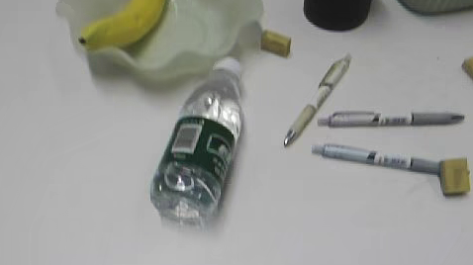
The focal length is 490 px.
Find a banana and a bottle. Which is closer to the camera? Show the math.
Banana: pixel (122, 29), depth ~ 50.5 cm
Bottle: pixel (187, 184), depth ~ 39.9 cm
Comparison: 39.9 < 50.5
Closer to the camera: bottle
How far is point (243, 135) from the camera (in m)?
0.487
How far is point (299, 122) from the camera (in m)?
0.486
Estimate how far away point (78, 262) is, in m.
0.416
